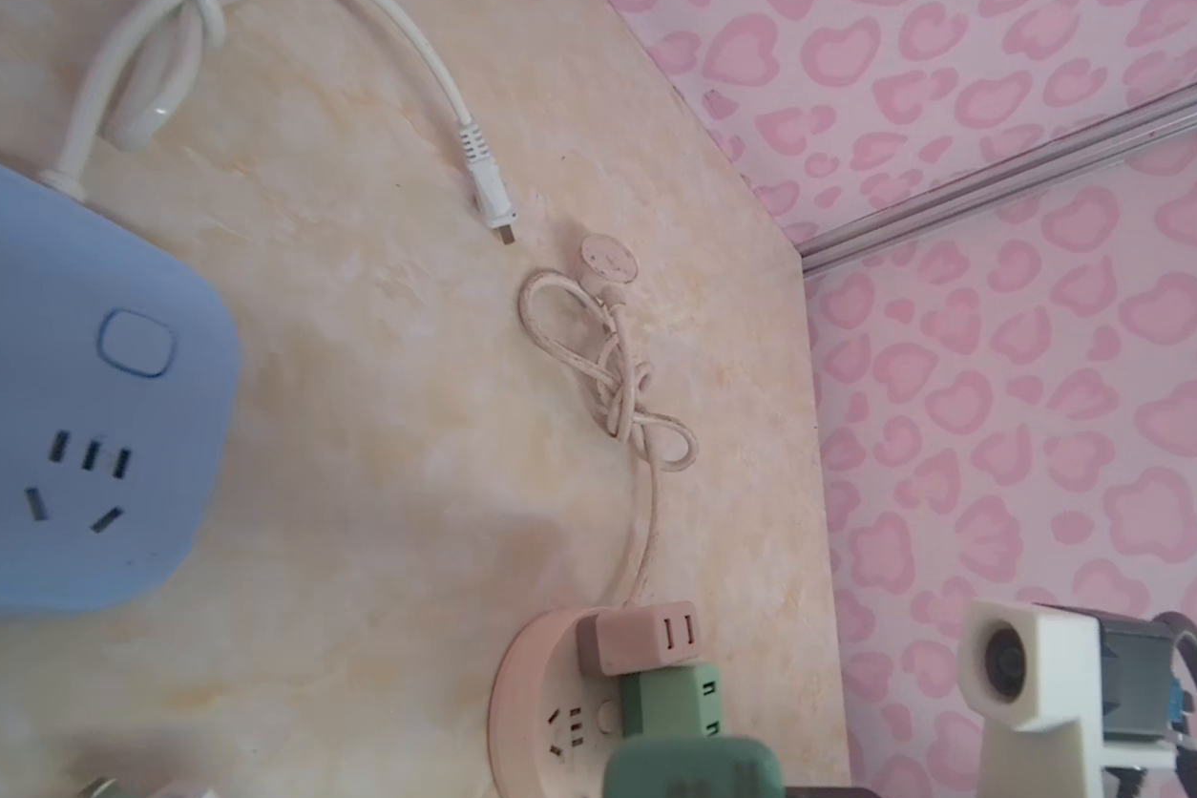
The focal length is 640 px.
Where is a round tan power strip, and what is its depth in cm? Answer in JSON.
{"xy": [555, 710], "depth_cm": 28.2}
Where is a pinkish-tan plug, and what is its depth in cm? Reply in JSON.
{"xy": [638, 639], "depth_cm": 28.3}
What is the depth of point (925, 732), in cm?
67.9
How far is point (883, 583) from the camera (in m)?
0.731
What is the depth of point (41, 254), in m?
0.161
